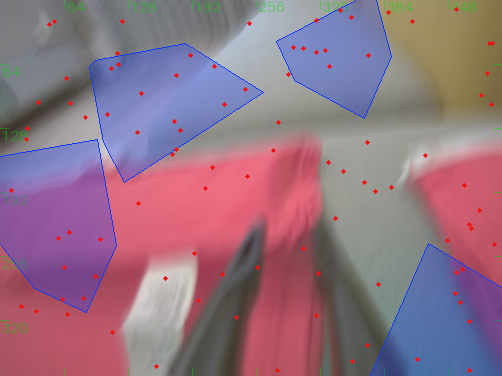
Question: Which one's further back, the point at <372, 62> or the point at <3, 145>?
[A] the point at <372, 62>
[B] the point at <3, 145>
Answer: [B] the point at <3, 145>

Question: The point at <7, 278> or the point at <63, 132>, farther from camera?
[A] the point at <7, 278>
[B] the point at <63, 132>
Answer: [B] the point at <63, 132>

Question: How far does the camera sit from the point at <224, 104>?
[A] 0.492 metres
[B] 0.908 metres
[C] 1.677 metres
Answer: [A] 0.492 metres

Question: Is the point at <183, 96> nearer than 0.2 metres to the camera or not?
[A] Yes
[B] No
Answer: [B] No

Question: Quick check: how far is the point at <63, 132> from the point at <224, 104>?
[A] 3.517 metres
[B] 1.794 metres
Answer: [B] 1.794 metres

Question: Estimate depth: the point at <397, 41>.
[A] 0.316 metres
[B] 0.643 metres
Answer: [B] 0.643 metres

